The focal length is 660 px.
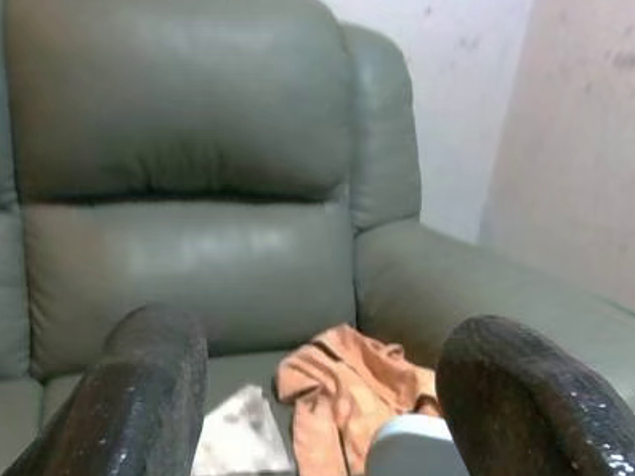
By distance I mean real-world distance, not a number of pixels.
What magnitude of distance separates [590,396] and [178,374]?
4.6cm

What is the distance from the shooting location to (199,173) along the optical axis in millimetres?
1016

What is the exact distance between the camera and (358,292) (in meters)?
1.116

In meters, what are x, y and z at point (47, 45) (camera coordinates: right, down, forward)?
(-0.382, -0.271, 0.912)

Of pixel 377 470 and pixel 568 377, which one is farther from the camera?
pixel 377 470

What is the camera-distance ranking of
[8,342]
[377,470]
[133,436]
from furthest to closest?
[8,342] → [377,470] → [133,436]

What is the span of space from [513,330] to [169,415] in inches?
1.96

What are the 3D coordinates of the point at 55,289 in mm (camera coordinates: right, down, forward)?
(-384, 74, 924)

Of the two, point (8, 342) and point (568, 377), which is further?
point (8, 342)

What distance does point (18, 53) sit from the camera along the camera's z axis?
2.987 ft

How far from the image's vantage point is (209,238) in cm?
101.2

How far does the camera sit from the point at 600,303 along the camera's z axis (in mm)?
935

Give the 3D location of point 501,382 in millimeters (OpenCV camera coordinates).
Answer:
(23, 18, 82)

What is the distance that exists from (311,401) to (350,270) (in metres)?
0.313

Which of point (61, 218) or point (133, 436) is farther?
point (61, 218)

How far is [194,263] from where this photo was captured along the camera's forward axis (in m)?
0.986

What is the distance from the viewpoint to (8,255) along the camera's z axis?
92.3 centimetres

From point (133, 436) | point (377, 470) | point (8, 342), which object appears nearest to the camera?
point (133, 436)

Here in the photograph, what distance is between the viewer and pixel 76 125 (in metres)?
0.924

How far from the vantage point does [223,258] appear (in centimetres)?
100.6

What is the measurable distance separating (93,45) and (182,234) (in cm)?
29.8

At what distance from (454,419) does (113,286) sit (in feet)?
2.941

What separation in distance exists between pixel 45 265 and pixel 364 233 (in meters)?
0.543
